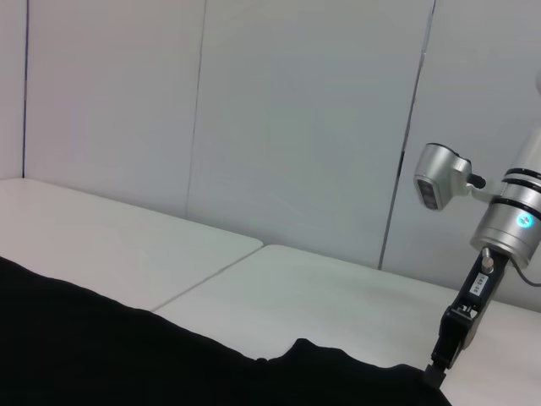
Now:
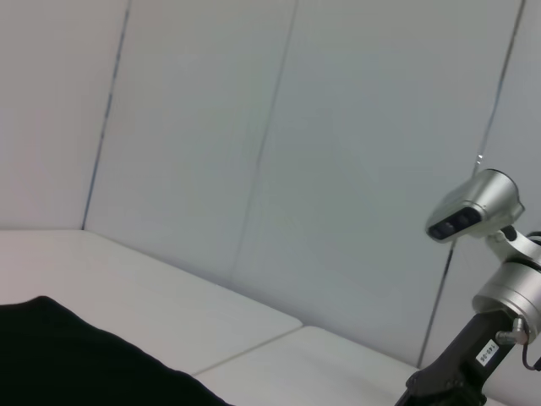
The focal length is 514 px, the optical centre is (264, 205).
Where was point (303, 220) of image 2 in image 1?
[252, 139]
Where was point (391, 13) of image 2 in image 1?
out of view
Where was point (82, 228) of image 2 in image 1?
[22, 176]
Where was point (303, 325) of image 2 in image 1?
[263, 244]
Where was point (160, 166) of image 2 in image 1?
[93, 99]
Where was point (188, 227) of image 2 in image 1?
[134, 162]
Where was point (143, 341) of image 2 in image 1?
[97, 283]
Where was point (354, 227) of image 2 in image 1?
[304, 140]
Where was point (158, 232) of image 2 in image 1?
[104, 170]
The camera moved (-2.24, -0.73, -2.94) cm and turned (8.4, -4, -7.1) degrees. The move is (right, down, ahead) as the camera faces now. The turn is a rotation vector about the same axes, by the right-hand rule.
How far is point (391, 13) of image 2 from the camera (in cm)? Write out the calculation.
In image 1: out of view, so can't triangulate
Estimated depth ≈ 88.8 cm
